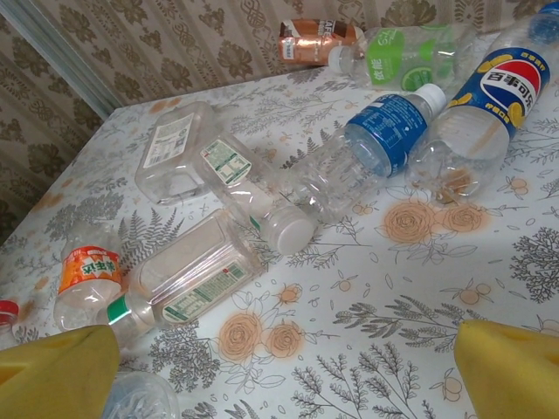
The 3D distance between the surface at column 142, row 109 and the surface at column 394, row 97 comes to 53 centimeters.
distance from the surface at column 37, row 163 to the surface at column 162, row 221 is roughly 41 centimeters
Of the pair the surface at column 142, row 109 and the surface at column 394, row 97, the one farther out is the surface at column 142, row 109.
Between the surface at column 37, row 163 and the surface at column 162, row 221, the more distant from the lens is the surface at column 37, row 163.
